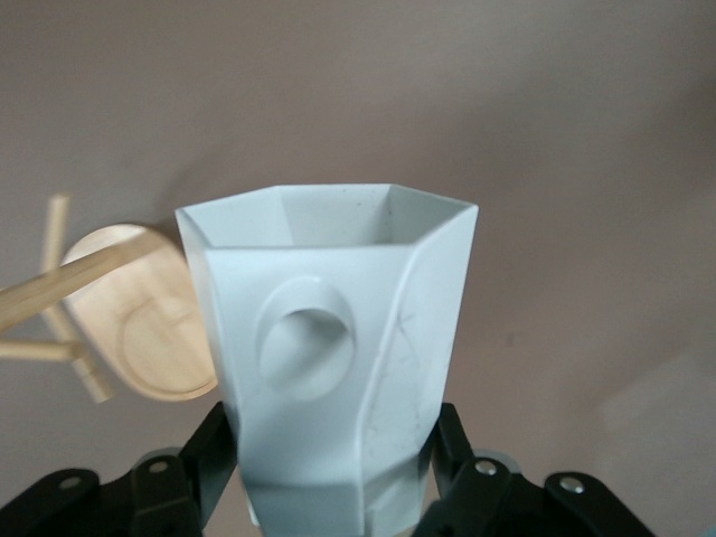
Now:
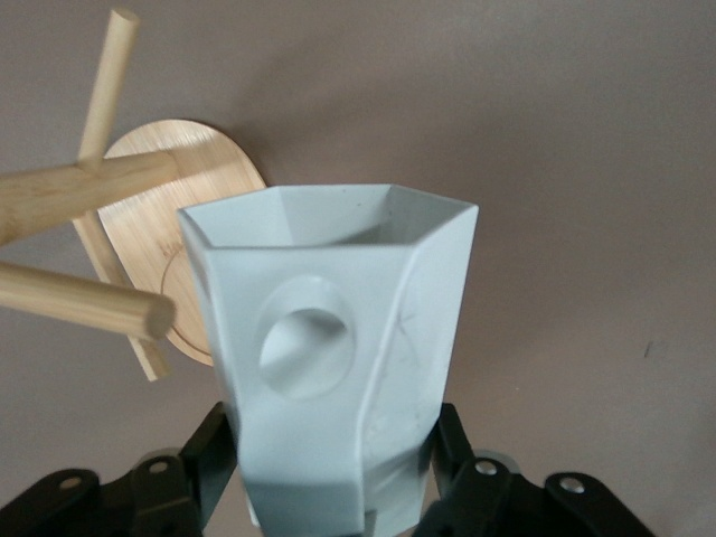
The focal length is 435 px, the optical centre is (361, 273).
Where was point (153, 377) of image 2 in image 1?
[101, 398]
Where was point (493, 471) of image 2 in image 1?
on the gripper
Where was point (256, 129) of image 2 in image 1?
[174, 221]
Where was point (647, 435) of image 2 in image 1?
[529, 407]
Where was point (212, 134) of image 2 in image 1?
[142, 231]
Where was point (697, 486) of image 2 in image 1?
[581, 442]
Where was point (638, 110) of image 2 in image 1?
[451, 166]
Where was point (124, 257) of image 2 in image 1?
[89, 327]
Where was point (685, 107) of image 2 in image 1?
[485, 160]
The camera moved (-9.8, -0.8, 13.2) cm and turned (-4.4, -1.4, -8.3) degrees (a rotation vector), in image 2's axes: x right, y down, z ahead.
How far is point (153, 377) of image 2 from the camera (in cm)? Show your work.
Match in image 1: (101, 398)
Lens distortion: small
Corrected for the turn = (101, 398) rotated by (4.4, 1.4, 8.3) degrees = (107, 325)
Disparity in y = 325 - 377 = -52 px
Pixels from centre = 325 - 273 = 52 px
Depth = (focal length * move down - pixels from centre * move ahead) / disparity = (435 * (-0.8) - 52 * 13.2) / (-52) = (-348 - 686.4) / (-52) = -1034.4 / (-52) = 19.9 cm
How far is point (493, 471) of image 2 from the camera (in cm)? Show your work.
Match in image 1: it moves with the camera, so can't triangulate
Depth ~ 10.9 cm
